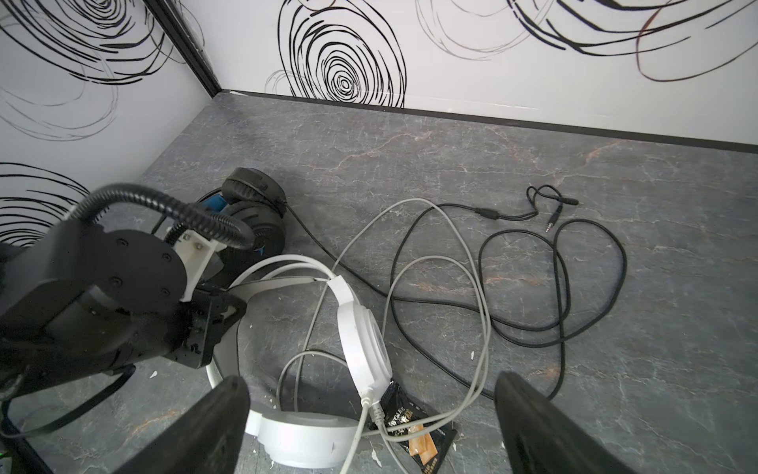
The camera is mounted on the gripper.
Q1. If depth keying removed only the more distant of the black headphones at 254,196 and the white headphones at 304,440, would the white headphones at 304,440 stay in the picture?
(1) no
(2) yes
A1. (2)

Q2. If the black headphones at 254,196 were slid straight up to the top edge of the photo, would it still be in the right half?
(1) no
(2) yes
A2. (1)

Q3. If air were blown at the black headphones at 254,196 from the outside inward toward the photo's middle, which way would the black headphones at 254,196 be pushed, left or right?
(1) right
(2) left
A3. (1)

